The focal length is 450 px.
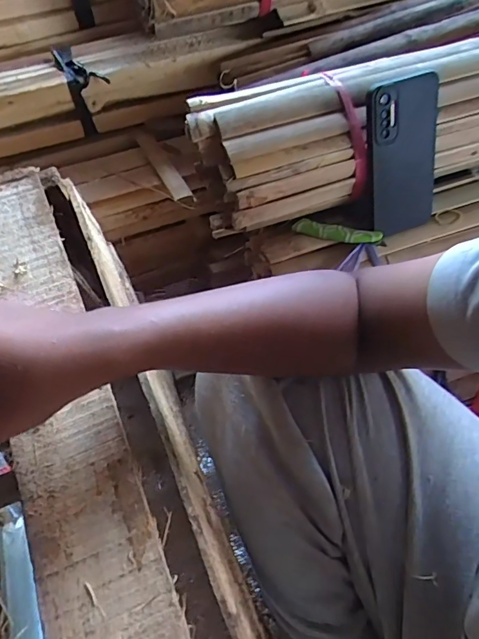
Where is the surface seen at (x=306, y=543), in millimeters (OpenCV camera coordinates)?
(59, 195, 390)

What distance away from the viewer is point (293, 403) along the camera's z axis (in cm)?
39.6

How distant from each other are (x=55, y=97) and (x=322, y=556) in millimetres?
669

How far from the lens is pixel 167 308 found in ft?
1.009

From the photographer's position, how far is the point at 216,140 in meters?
0.449

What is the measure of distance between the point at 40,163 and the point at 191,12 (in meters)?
0.317

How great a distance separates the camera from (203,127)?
1.477 feet

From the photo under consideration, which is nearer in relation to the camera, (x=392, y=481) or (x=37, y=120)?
(x=392, y=481)

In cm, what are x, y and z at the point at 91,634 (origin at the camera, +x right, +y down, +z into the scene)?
(-8.5, 18.1, 25.7)

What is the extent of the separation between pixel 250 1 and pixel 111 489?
0.651 meters

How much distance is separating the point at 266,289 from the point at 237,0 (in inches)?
19.16

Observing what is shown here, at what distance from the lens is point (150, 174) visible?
0.651 m

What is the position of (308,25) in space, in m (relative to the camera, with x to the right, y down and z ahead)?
(0.102, -0.435, 0.662)

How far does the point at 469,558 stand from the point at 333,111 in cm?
44.3

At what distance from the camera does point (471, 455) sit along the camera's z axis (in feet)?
1.349

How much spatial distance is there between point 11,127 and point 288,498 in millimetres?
626

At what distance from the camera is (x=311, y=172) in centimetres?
46.1

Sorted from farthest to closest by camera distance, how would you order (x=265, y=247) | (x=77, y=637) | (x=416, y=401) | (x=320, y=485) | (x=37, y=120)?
(x=37, y=120) > (x=265, y=247) > (x=416, y=401) > (x=320, y=485) > (x=77, y=637)

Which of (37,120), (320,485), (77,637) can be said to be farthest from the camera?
(37,120)

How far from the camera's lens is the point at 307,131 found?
0.460m

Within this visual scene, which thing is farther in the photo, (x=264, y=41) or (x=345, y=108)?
(x=264, y=41)

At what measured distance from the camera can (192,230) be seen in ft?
2.340

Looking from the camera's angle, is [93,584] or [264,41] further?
[264,41]
